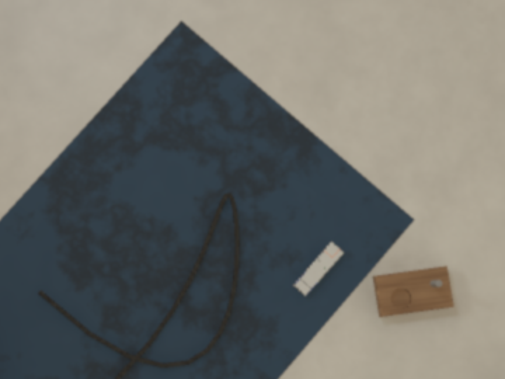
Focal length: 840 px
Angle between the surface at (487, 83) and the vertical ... 90°
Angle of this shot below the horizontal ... 81°
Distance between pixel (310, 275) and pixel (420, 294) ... 11 cm
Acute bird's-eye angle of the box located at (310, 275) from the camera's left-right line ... 49°
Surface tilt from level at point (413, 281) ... 1°
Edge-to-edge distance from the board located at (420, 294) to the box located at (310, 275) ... 4 cm
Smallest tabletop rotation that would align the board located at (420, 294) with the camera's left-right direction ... 8°
